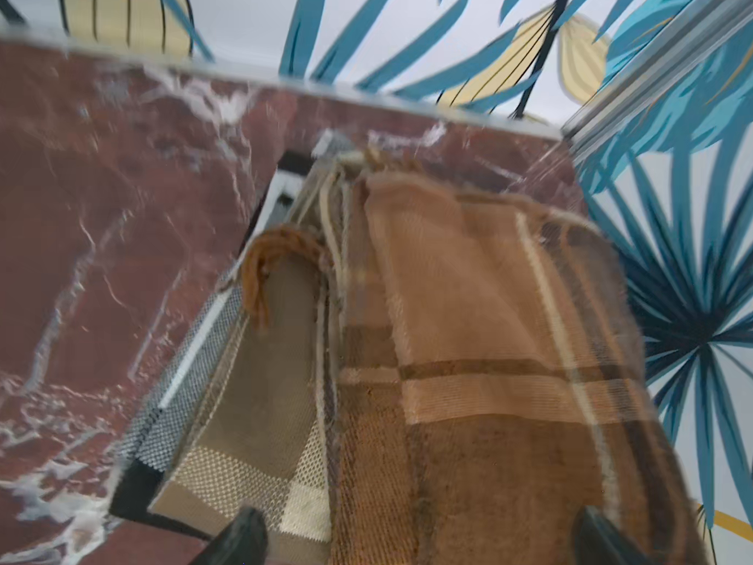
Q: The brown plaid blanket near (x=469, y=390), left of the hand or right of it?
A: Right.
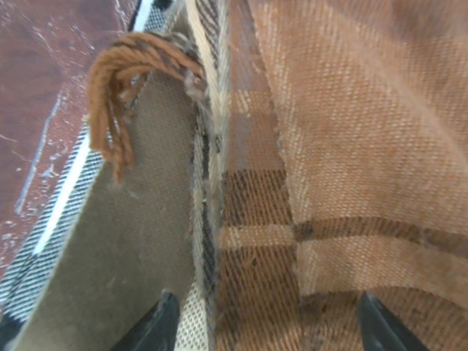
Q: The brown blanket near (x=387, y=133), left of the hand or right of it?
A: Right.
